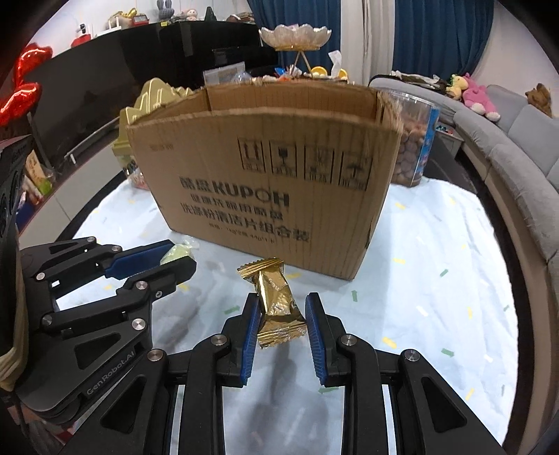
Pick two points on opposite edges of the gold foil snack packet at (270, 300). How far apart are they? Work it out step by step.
True size ≈ 5.1 cm
Edges: (257, 260), (285, 342)
Size in the image = √((285 − 257)² + (342 − 260)²) = 87 px
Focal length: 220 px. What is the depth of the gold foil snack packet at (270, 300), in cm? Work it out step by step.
Distance from the camera = focal length × true size / size in the image = 220 × 5.1 / 87 = 12.9 cm
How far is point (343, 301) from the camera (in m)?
0.19
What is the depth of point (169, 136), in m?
0.14
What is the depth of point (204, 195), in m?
0.18
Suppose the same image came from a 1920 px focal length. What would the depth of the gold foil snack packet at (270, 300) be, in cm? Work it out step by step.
Distance from the camera = focal length × true size / size in the image = 1920 × 5.1 / 87 = 112.6 cm
